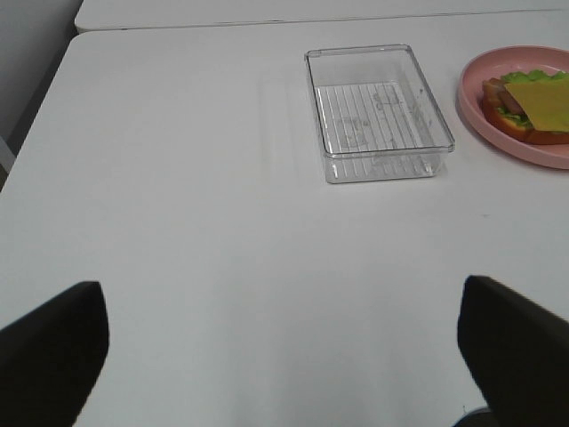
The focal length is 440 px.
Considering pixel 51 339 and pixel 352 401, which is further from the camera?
pixel 352 401

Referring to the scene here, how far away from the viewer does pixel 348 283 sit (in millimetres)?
392

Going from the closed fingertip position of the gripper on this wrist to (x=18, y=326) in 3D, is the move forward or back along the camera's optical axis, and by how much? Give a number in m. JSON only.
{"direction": "back", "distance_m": 0.030}

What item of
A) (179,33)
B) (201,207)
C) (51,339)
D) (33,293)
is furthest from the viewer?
(179,33)

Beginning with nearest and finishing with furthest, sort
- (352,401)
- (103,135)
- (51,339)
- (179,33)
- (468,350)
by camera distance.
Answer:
(51,339) → (468,350) → (352,401) → (103,135) → (179,33)

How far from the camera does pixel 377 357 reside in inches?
13.70

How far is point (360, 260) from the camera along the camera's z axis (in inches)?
16.06

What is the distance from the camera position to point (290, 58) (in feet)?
2.063

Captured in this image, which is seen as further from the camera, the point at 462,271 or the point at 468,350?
the point at 462,271

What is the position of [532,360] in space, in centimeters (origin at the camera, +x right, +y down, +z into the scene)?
(5.1, 3.4, 9.1)

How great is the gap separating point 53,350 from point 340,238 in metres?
0.346

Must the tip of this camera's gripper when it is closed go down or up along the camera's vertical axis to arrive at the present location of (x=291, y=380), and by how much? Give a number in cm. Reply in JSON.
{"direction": "down", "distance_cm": 11.0}

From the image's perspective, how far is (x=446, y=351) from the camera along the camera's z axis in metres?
0.351

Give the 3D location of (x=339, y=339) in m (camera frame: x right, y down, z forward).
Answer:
(0.046, 0.118, 0.358)

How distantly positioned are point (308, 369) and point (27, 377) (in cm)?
28.5

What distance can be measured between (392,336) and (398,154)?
17.8 cm

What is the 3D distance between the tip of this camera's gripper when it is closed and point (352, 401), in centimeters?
24.4

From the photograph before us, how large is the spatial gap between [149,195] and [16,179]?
15.0cm

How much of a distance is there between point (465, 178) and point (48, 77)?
0.594 m

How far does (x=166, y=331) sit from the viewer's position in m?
0.365

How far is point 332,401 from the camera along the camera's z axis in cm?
32.7

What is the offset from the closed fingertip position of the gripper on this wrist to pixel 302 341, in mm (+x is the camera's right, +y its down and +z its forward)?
(16, 88, 236)

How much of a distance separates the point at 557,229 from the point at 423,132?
0.169 meters

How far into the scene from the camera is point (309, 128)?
53.0cm

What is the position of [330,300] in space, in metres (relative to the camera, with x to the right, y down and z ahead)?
(0.041, 0.092, 0.381)

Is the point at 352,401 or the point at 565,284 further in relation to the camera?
the point at 565,284

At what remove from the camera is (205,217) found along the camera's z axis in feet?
1.451
